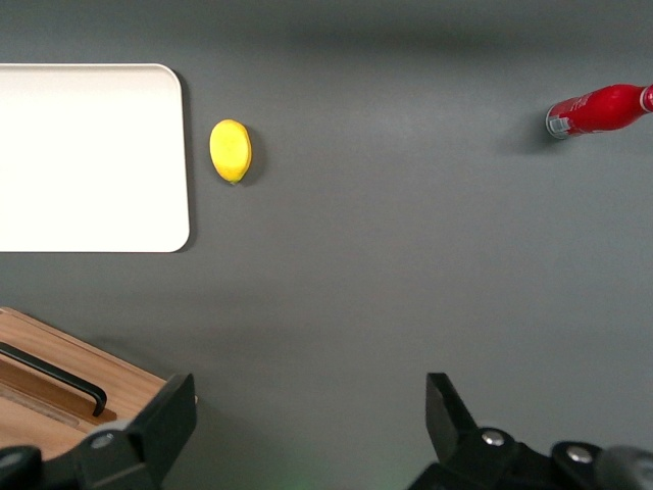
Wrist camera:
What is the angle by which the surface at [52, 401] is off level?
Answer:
89°.
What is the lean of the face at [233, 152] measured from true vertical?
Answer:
87°.
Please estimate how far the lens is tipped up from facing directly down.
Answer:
9°.
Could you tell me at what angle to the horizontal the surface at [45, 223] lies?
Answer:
1°.
